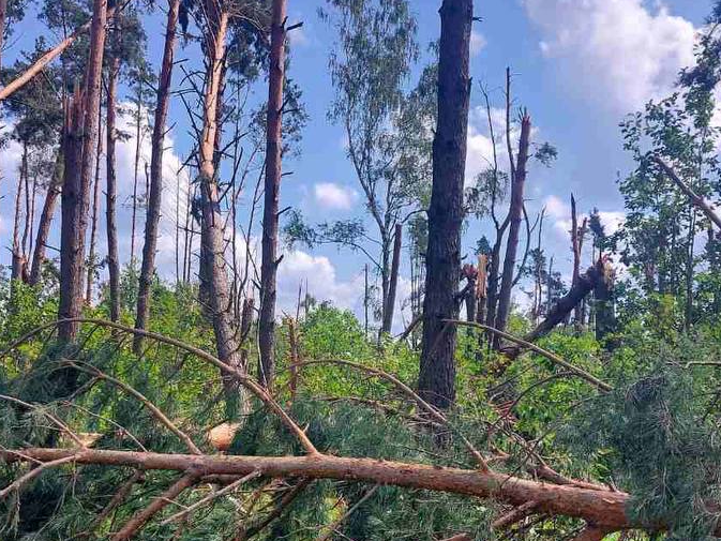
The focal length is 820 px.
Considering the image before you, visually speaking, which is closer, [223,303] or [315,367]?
[315,367]

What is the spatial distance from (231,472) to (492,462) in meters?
1.03

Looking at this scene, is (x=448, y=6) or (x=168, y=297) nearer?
(x=448, y=6)

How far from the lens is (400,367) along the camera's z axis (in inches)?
341

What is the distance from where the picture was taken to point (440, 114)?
21.4 ft

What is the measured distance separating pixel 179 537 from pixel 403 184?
26.2m

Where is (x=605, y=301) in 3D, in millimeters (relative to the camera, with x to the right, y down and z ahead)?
(3366, 447, 11335)

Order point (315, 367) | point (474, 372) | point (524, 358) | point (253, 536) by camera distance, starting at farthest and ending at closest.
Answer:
point (474, 372) > point (315, 367) > point (524, 358) > point (253, 536)

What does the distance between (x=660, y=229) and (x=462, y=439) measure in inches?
429

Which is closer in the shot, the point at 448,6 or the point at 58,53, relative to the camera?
the point at 448,6

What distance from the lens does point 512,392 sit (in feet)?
11.9

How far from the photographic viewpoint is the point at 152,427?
11.8 ft

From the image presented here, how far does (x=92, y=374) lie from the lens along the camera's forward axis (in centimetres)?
374

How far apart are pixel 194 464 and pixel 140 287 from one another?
1179cm

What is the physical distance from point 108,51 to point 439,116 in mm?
14490

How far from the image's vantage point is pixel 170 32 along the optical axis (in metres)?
16.8

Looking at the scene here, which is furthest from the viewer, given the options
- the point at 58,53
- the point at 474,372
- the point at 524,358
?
the point at 58,53

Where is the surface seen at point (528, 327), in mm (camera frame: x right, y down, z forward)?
(3526, 1219, 17241)

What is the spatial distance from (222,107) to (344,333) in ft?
15.5

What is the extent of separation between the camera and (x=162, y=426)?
141 inches

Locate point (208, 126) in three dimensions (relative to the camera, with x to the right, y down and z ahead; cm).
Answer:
(-240, -222, 1324)

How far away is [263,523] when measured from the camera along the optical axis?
10.7 feet

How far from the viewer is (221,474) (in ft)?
10.6
